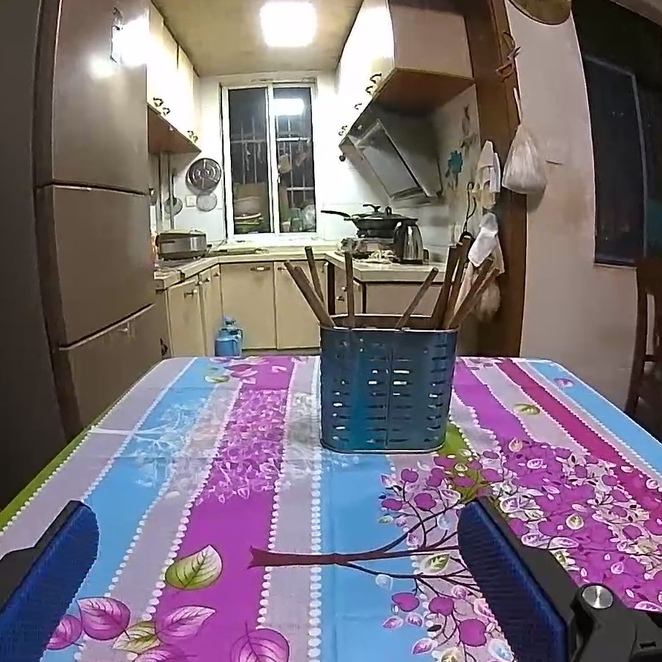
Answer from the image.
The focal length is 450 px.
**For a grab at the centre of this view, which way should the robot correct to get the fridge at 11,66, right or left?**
left

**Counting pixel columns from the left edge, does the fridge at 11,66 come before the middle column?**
yes

